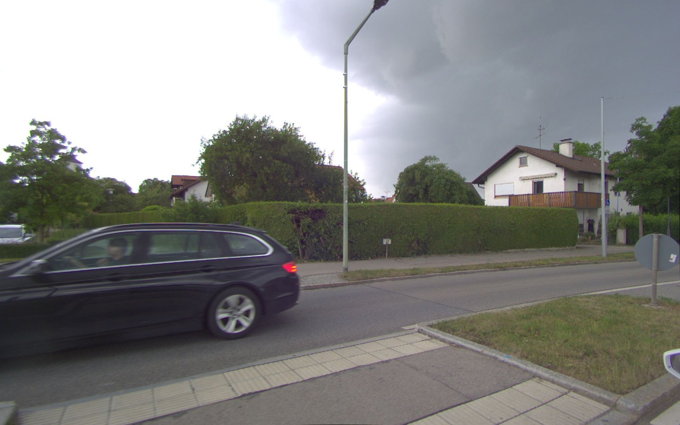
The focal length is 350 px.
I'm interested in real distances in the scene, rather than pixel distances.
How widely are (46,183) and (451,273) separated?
15350 millimetres

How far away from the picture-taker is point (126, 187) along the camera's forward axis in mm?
44491

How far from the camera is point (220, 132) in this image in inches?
716

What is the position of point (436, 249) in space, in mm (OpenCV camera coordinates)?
(4016, 1420, 14834)

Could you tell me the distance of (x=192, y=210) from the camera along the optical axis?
13612 millimetres

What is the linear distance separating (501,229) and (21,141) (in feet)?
69.3

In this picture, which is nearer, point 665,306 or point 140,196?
point 665,306

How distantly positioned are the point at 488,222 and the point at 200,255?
45.5 feet

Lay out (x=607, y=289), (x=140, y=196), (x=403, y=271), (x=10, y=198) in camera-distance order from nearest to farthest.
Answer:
(x=607, y=289) → (x=403, y=271) → (x=10, y=198) → (x=140, y=196)

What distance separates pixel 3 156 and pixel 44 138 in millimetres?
1485

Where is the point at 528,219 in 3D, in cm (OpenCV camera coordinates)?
(939, 22, 1760)

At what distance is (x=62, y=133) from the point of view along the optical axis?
14.0 m

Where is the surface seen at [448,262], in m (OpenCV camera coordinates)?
(3.47, 1.50, 11.36)

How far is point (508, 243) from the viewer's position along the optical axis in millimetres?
17375

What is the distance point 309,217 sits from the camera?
12.0m

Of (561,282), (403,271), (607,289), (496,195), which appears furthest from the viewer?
(496,195)

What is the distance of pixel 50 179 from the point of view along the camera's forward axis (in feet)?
44.4

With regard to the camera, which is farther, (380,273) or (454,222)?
(454,222)

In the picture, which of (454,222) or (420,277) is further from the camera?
(454,222)

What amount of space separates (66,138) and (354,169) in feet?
41.6

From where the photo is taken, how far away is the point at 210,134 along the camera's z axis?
18.1 meters

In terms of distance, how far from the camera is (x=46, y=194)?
14.7 meters

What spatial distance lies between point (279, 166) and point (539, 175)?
26098mm
